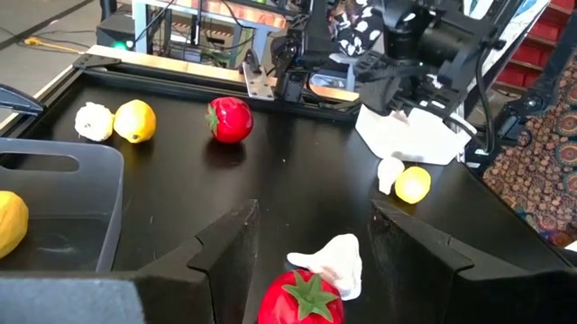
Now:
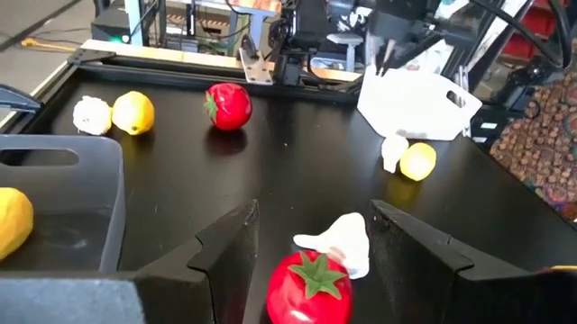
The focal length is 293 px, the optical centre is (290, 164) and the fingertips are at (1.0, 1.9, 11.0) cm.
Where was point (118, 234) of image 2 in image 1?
[113, 242]
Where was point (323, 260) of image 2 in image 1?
[316, 280]
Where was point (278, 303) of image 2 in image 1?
[270, 322]
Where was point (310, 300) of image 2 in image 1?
[302, 321]
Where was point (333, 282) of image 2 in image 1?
[325, 303]
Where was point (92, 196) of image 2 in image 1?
[89, 203]
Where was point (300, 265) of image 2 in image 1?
[293, 285]
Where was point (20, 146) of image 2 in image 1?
[20, 150]
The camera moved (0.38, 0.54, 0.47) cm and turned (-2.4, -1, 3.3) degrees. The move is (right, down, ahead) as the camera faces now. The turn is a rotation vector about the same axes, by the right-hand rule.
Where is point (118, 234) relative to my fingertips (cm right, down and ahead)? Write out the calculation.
In image 1: (113, 242)
Lens distortion: small
Corrected for the turn = (113, 242) rotated by (2.4, 1, -3.3) degrees = (126, 238)
Shift in x = 126 - 118 = 8 px, too small to triangulate
Estimated depth ~ 23.6 cm
Right of the camera ~ -14.0 cm
Down from the camera ~ 5.7 cm
From the fingertips = (right, down, depth) - fingertips = (-14.0, 5.7, 23.6) - (1.0, 1.9, 11.0) = (-15.0, 3.8, 12.6) cm
Would closing now pinch that exact spot? no
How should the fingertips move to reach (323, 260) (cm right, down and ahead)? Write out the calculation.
In image 1: (316, 280)
Lens distortion: small
Corrected for the turn = (316, 280) rotated by (2.4, 1, -3.3) degrees = (327, 264)
Shift in x = 327 - 323 = 4 px, too small to triangulate
Estimated depth ~ 22.0 cm
Right of the camera = (x - centre x) * depth / focal length = (323 - 290) * 22.0 / 293 = 2.5 cm
Down from the camera = (y - centre y) * depth / focal length = (260 - 164) * 22.0 / 293 = 7.2 cm
From the fingertips = (right, down, depth) - fingertips = (2.5, 7.2, 22.0) - (1.0, 1.9, 11.0) = (1.5, 5.3, 11.0) cm
Would closing now pinch that exact spot? no
